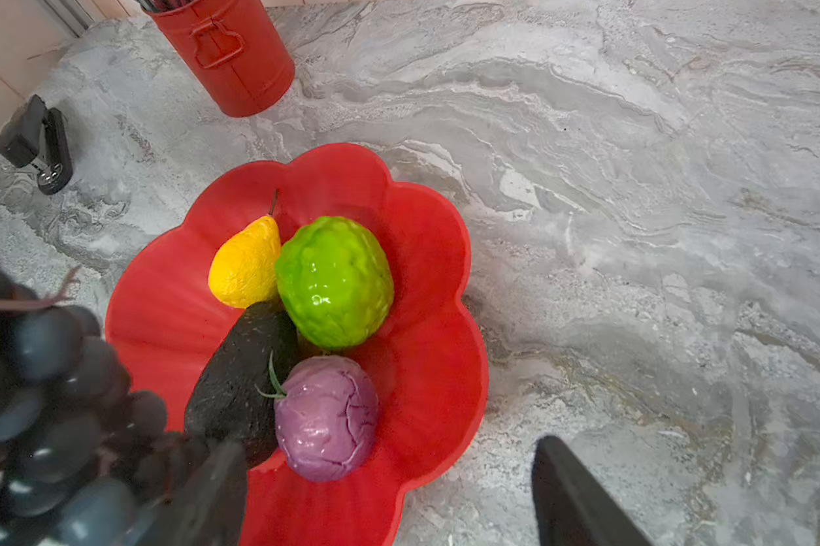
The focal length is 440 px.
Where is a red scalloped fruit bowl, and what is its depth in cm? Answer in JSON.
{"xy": [319, 532], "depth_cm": 21.9}
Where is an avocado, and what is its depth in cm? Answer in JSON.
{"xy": [228, 409], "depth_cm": 23.1}
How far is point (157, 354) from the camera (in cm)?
29.7
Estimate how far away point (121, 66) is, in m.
0.581
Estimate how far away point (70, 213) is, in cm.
45.0
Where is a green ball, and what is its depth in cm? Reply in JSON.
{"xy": [332, 273], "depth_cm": 23.9}
